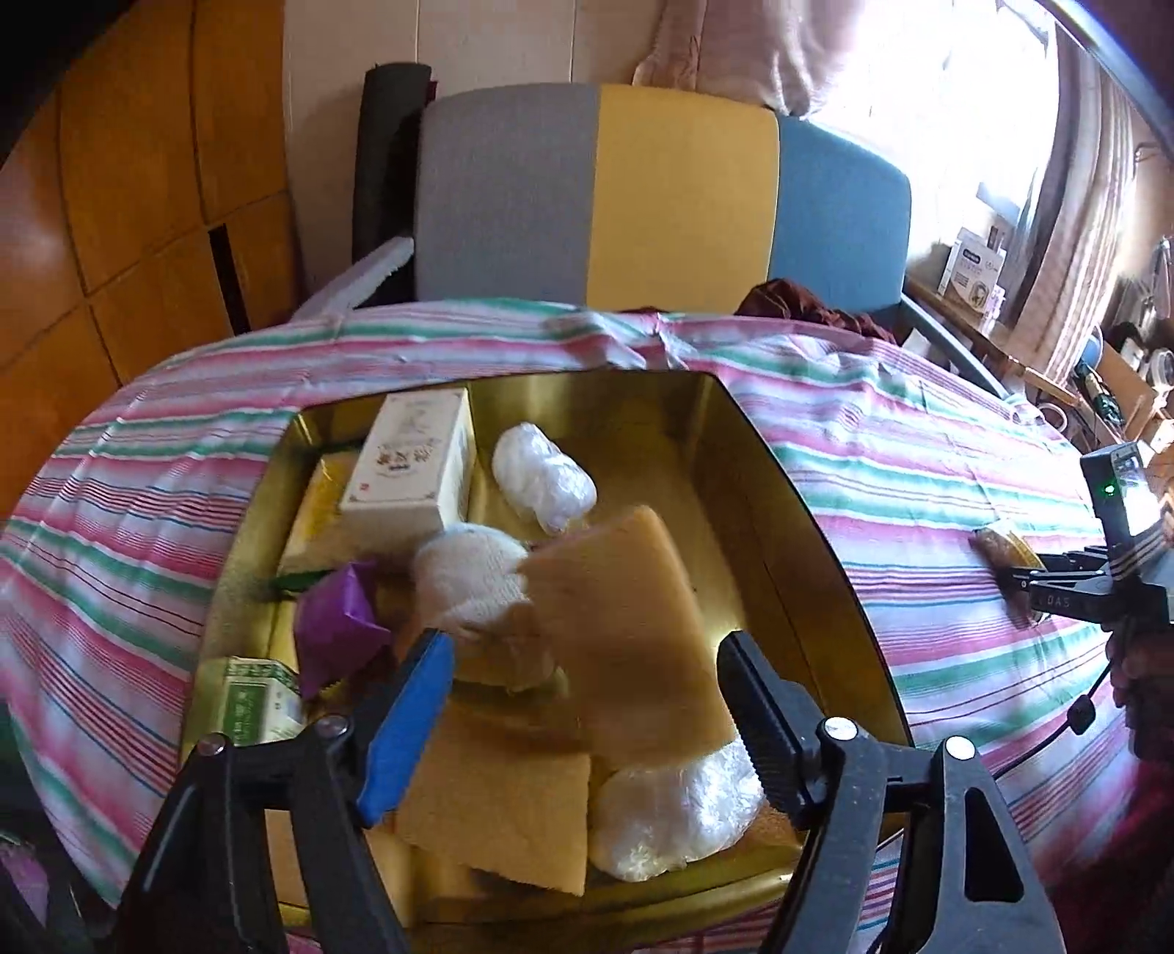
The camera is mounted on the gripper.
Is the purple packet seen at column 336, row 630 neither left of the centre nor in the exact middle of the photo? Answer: No.
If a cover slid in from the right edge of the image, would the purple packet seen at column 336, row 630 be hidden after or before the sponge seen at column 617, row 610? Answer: After.
